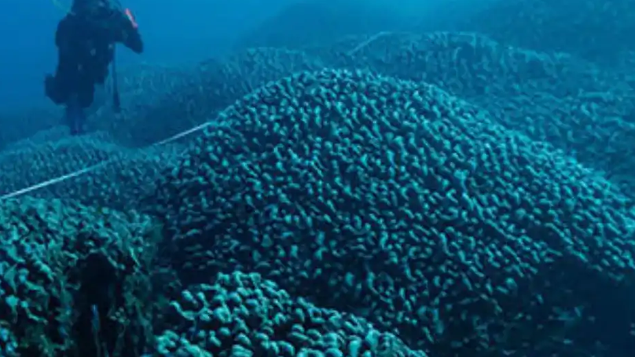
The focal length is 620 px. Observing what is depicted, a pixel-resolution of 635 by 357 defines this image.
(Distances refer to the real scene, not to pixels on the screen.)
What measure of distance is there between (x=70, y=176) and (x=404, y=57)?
18.7ft

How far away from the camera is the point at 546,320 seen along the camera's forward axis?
443 cm

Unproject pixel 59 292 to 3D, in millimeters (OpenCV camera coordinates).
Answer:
(-1396, 613, 3219)

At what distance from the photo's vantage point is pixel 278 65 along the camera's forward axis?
11.3 m

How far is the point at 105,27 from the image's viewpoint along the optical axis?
8.71 meters

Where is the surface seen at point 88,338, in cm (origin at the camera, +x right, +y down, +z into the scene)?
(-128, 89, 330)

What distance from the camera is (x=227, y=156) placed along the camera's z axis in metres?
5.07

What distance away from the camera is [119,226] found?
4141 mm

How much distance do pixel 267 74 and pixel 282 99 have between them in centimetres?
545

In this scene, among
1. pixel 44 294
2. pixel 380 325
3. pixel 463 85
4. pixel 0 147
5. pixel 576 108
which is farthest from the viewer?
pixel 0 147

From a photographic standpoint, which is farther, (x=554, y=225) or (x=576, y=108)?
(x=576, y=108)

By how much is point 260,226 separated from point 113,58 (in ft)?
19.2

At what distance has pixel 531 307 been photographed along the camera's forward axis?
4414mm

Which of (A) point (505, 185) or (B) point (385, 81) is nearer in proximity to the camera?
(A) point (505, 185)

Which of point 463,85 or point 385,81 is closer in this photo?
point 385,81

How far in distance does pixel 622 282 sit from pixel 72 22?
7545 millimetres

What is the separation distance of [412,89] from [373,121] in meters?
0.77

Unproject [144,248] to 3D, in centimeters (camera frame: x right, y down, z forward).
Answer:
(-123, 50, 430)

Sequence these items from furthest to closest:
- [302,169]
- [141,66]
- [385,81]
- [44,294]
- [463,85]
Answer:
[141,66], [463,85], [385,81], [302,169], [44,294]

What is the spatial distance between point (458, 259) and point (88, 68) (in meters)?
6.68

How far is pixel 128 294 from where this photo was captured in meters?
3.56

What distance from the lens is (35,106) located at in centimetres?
1790

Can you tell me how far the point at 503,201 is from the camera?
475 centimetres
